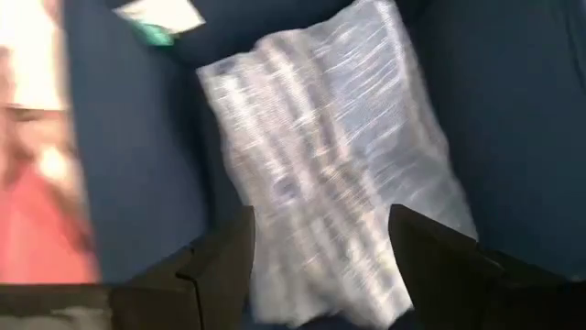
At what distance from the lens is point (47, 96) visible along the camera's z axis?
293 mm

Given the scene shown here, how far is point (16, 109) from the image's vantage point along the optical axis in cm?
29.9

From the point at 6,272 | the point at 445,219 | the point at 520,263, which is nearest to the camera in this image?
the point at 520,263

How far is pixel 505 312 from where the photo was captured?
5.4 centimetres

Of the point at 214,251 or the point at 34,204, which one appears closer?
the point at 214,251

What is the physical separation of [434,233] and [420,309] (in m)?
0.023

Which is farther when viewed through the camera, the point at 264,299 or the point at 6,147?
the point at 6,147

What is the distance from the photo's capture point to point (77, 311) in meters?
0.035

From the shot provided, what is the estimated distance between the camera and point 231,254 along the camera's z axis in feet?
0.249

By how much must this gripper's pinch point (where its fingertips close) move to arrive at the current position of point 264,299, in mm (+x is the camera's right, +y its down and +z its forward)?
(-38, 84, 118)

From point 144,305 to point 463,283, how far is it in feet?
0.209

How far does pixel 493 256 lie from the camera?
0.067m

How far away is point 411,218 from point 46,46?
0.373 meters

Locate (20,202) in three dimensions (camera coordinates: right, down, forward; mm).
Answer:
(-251, 33, 265)

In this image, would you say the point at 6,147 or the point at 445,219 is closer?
the point at 445,219

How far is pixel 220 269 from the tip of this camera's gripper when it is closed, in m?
0.050

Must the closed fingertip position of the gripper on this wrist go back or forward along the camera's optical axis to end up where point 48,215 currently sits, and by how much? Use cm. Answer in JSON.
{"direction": "forward", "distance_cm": 16.1}

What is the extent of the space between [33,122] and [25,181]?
0.233 ft

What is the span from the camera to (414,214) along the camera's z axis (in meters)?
0.095

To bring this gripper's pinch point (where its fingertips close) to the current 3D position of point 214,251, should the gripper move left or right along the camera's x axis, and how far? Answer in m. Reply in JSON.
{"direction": "left", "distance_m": 0.030}

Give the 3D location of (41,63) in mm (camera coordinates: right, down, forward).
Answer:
(-257, -101, 293)

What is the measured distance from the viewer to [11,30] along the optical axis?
287 mm

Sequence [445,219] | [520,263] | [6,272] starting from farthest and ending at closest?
1. [6,272]
2. [445,219]
3. [520,263]

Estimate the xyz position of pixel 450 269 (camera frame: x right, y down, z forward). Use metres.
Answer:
(0.036, 0.025, 0.070)

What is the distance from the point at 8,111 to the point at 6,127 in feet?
0.056

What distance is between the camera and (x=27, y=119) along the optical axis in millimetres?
303

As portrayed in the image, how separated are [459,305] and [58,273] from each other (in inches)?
12.76
